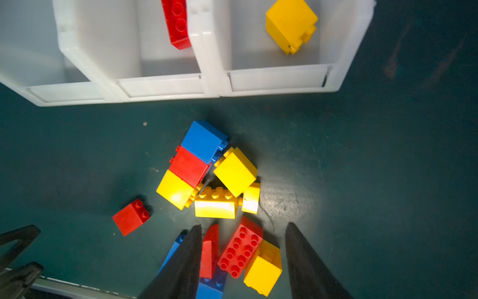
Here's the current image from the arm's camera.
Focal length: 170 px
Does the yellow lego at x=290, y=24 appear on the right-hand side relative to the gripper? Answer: yes
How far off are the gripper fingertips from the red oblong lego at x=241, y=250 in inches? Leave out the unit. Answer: 5.6
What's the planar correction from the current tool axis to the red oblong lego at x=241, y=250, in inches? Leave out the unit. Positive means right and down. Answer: 0.2, 4.9
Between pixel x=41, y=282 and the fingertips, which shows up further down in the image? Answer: pixel x=41, y=282
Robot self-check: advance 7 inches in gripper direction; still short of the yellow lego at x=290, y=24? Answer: no
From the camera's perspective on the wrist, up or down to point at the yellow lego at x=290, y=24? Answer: up
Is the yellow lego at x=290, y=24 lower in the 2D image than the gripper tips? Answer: no
